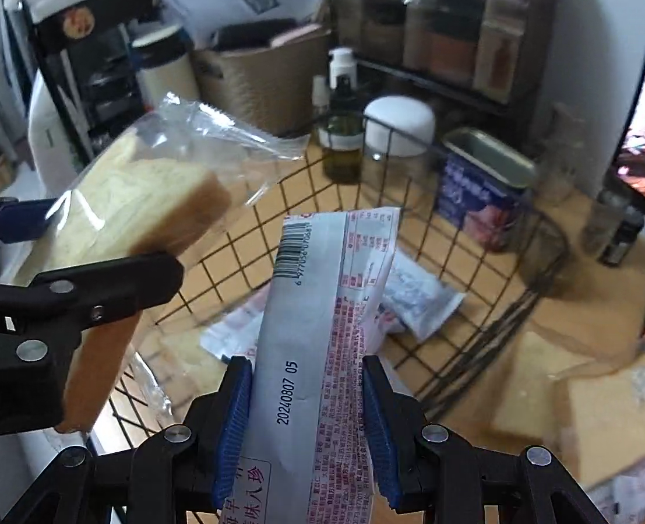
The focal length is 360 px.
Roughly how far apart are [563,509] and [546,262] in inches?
10.47

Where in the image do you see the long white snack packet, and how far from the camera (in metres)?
(318,390), 0.108 metres

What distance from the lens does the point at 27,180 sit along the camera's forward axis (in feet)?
6.076

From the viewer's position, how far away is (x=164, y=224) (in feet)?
0.365

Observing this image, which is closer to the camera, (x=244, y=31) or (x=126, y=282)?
(x=126, y=282)

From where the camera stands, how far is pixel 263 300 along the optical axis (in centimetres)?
25.2

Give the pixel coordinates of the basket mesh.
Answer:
[243,249]

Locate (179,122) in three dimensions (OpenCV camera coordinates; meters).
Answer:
(-0.061, -0.061, 0.138)

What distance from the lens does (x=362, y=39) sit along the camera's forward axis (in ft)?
1.210

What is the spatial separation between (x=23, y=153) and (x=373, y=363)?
120.73 inches

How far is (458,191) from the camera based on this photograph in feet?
1.059

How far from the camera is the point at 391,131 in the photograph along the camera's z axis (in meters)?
0.273

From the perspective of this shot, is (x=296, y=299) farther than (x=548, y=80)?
No

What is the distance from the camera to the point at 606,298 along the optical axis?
0.938 ft

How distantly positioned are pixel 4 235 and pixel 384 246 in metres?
0.167

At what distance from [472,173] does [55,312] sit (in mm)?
313

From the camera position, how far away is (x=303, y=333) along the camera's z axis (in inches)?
4.70

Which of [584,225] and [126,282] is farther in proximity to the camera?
[584,225]

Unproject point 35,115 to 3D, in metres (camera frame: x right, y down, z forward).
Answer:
(-0.411, -0.217, 0.366)
